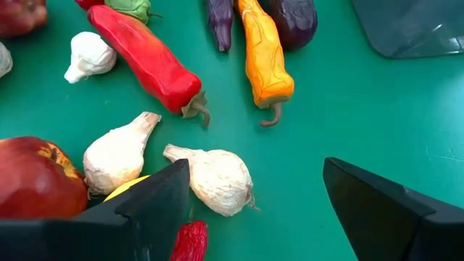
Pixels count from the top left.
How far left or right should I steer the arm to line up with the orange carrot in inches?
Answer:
right 0.7 inches
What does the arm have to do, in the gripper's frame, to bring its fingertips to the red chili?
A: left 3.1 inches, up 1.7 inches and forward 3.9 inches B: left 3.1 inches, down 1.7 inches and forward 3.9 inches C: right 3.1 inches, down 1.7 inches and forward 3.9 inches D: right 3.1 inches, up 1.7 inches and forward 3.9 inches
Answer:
A
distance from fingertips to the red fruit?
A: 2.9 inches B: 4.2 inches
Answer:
B
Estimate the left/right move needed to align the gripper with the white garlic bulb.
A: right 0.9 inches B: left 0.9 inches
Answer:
B
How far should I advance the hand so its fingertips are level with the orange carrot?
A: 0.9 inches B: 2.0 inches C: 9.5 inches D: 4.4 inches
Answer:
D
